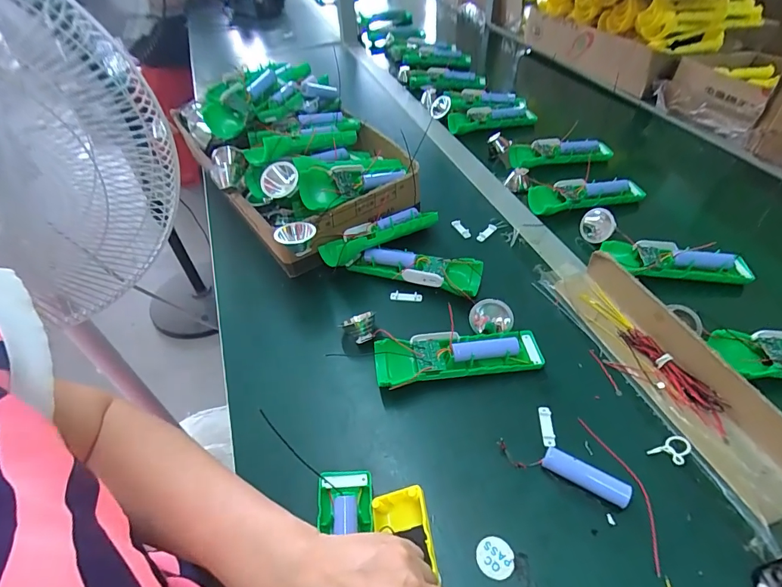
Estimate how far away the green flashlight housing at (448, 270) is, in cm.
50.7
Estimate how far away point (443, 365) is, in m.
0.405
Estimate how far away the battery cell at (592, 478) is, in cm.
34.3
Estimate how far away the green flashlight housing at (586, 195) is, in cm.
60.9
